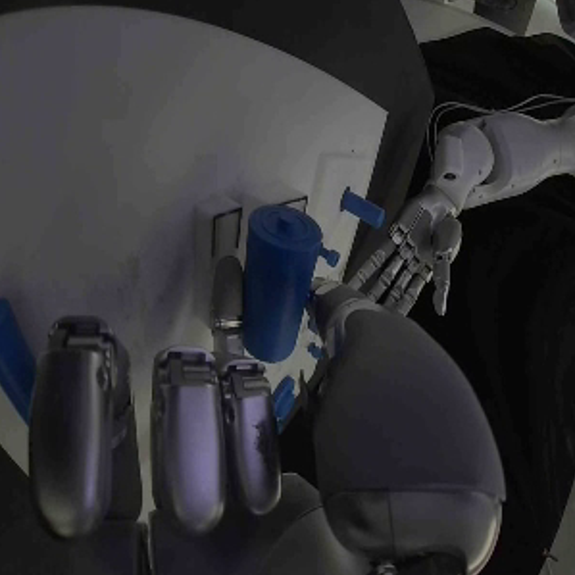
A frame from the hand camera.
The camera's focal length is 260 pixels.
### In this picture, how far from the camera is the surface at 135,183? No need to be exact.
9 cm

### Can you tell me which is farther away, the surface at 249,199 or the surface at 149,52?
The surface at 249,199

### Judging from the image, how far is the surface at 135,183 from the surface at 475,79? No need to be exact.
150 cm

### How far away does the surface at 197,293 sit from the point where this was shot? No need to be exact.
14 cm

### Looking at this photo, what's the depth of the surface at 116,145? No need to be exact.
7 cm

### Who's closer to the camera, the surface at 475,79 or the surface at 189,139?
The surface at 189,139

